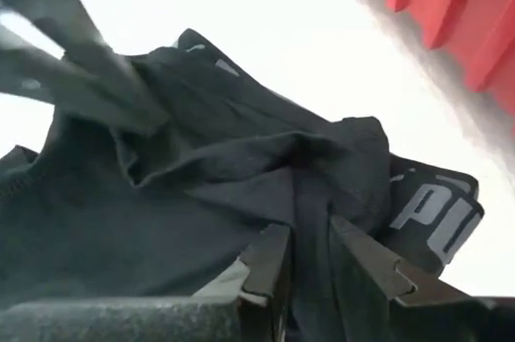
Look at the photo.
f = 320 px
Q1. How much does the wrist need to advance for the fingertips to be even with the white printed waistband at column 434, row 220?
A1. about 0.7 cm

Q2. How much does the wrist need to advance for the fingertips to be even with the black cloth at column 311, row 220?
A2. about 0.7 cm

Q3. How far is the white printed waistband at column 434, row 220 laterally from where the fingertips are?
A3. 4.6 cm to the right

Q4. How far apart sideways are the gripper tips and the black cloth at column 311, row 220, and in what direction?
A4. 0.2 cm to the right

